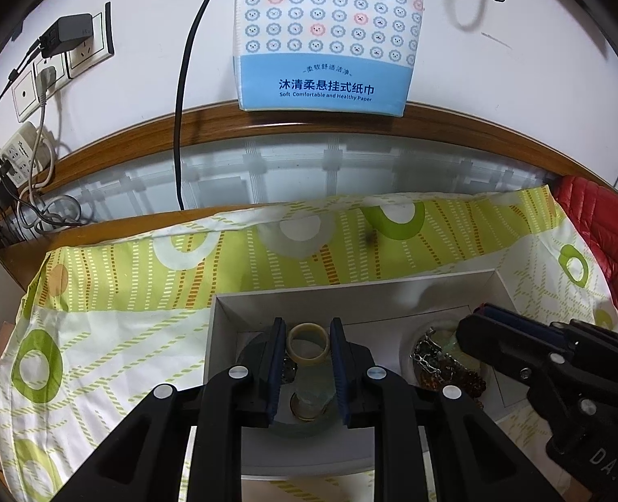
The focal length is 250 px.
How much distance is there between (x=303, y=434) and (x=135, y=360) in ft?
0.411

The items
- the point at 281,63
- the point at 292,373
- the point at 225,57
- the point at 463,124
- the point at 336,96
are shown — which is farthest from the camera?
the point at 463,124

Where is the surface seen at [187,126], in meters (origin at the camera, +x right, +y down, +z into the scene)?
(-0.128, -0.134, 0.218)

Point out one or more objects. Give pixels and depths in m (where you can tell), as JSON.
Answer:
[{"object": "pale ring", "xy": [308, 344]}, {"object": "white box", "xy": [348, 289], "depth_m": 0.133}]

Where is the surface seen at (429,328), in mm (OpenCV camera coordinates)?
(82, 52, 150)

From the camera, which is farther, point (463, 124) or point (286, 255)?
point (463, 124)

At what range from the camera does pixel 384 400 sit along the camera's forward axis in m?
0.062

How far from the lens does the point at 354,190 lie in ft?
1.098

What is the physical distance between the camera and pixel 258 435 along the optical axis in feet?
0.359

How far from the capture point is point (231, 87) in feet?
0.731

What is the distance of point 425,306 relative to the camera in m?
0.155

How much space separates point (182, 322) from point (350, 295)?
11.9cm

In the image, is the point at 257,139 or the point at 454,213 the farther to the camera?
the point at 257,139

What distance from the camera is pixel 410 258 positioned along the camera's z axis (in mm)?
198

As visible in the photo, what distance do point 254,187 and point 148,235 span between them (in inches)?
6.48

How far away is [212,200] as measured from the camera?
33.2 centimetres

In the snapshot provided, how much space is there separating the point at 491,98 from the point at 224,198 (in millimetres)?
401

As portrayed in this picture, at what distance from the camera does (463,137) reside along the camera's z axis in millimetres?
234
